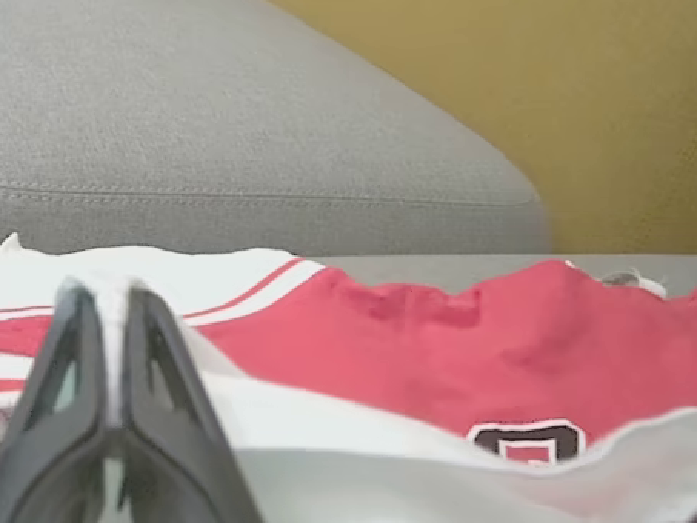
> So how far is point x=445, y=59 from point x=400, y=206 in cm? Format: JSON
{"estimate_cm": 32.5}
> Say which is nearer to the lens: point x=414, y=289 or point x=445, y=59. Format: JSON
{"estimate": "point x=414, y=289"}
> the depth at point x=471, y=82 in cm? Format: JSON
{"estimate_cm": 81.9}
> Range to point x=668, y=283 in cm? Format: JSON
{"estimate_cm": 49.7}
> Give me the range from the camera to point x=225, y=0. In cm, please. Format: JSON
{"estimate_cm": 84.8}
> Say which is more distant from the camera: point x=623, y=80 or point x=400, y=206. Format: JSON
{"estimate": "point x=623, y=80"}
